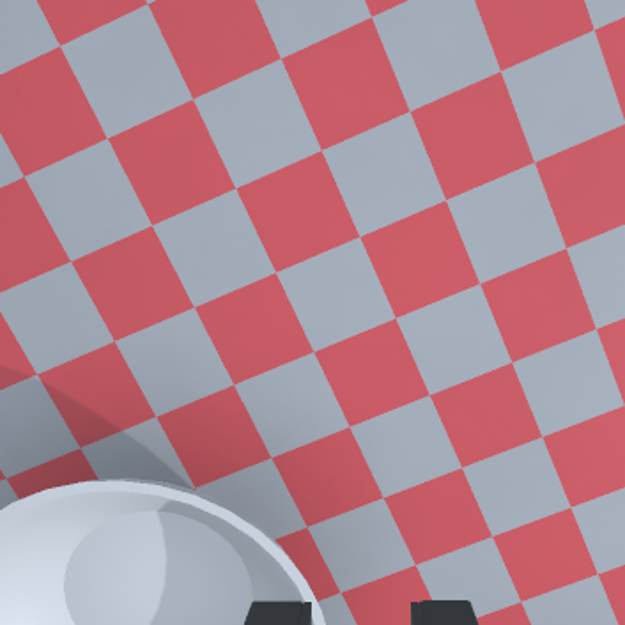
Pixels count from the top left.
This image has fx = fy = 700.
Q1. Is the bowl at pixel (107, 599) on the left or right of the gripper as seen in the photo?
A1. The bowl at pixel (107, 599)? left.

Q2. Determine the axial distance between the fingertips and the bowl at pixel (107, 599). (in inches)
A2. That'd be 3.2 inches.

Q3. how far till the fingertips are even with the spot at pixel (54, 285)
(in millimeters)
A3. 82 millimeters in the pointing direction.

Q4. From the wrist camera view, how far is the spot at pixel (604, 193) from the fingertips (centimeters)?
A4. Roughly 12.6 centimeters.

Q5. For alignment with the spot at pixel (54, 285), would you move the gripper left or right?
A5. For the spot at pixel (54, 285), it's left.

